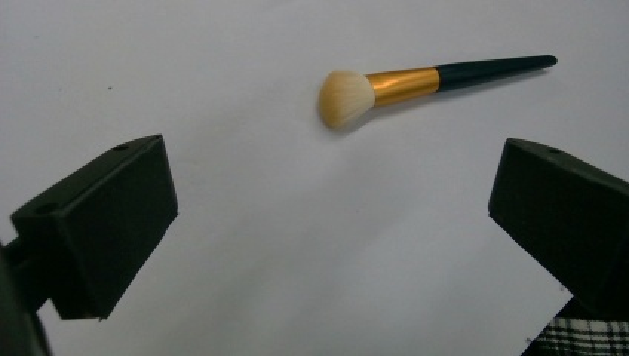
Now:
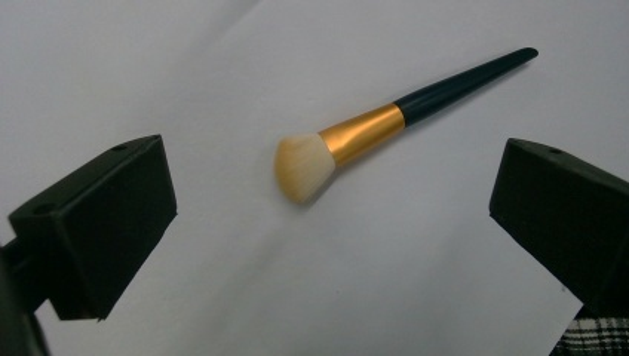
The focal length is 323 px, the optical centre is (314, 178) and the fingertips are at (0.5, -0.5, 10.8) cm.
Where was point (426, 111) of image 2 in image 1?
[458, 82]
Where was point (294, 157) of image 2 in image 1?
[342, 81]
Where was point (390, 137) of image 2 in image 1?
[425, 94]
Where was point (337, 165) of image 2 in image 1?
[376, 102]
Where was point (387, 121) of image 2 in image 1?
[424, 79]
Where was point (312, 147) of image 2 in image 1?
[359, 79]
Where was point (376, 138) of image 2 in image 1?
[412, 90]
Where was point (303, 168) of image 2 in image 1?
[348, 90]
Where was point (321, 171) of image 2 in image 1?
[362, 100]
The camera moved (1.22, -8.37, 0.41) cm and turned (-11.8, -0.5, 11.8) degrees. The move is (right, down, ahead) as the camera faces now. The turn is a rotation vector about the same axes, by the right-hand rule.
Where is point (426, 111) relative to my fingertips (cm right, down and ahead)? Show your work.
Same point in image 1: (458, 82)
Lens distortion: small
Without the rotation = (458, 82) rotated by (11.8, 0.5, -11.8) degrees = (444, -28)
Disparity in y = -28 − 111 = -139 px
Pixels from centre = -28 − 178 = -206 px
Depth = (focal length × move down − pixels from centre × move ahead) ÷ disparity = (323 × (-8.37) − (-206) × 0.41) ÷ (-139) = (-2703.51 − (-84.46)) ÷ (-139) = -2619.05 ÷ (-139) = 18.8 cm
Right of the camera = (x − centre x) × depth ÷ focal length = (426 − 314) × 18.8 ÷ 323 = 6.5 cm
Down from the camera = (y − centre y) × depth ÷ focal length = (111 − 178) × 18.8 ÷ 323 = -3.9 cm
Offset = (right, down, depth) − fingertips = (6.5, -3.9, 18.8) − (0.5, -0.5, 10.8) = (6.0, -3.4, 8.0) cm
Between the fingers? no
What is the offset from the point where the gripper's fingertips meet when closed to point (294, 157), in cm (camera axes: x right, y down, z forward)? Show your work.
Same point in image 1: (342, 81)
Lens distortion: small
Without the rotation = (342, 81) rotated by (11.8, 0.5, -11.8) degrees = (318, -2)
Disparity in y = -2 − 157 = -159 px
Pixels from centre = -2 − 178 = -180 px
Depth = (focal length × move down − pixels from centre × move ahead) ÷ disparity = (323 × (-8.37) − (-180) × 0.41) ÷ (-159) = (-2703.51 − (-73.8)) ÷ (-159) = -2629.71 ÷ (-159) = 16.5 cm
Right of the camera = (x − centre x) × depth ÷ focal length = (294 − 314) × 16.5 ÷ 323 = -1.0 cm
Down from the camera = (y − centre y) × depth ÷ focal length = (157 − 178) × 16.5 ÷ 323 = -1.1 cm
Offset = (right, down, depth) − fingertips = (-1.0, -1.1, 16.5) − (0.5, -0.5, 10.8) = (-1.5, -0.6, 5.7) cm
Between the fingers? no
